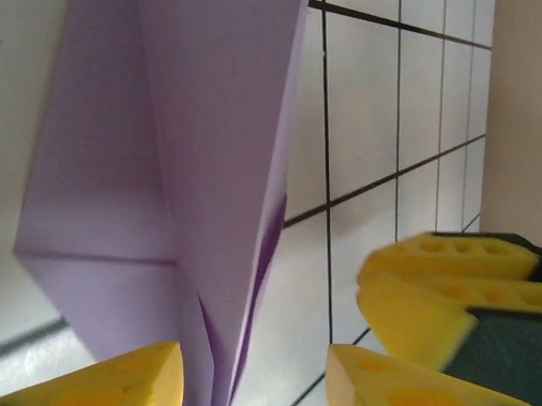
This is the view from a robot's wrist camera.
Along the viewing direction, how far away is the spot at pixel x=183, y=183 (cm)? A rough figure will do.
13 centimeters
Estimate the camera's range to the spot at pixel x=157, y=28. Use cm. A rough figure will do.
12 centimeters
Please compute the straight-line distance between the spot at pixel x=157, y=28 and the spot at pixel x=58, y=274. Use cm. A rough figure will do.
8 centimeters
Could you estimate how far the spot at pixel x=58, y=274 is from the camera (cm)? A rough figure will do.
11 centimeters
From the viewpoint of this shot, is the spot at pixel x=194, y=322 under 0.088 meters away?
nope
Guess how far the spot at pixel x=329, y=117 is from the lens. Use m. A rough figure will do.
0.22 meters
